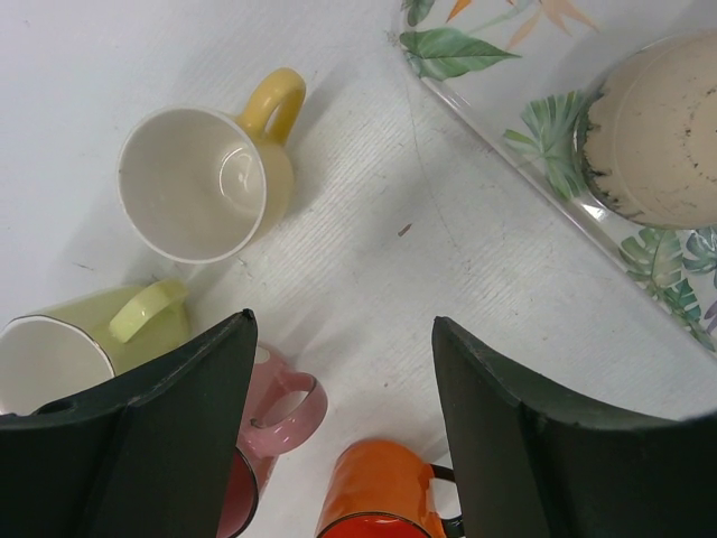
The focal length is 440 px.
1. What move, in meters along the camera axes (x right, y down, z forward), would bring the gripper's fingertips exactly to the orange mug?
(0.020, 0.131, 0.140)
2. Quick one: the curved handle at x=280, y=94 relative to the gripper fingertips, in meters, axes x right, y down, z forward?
(-0.032, -0.106, 0.068)
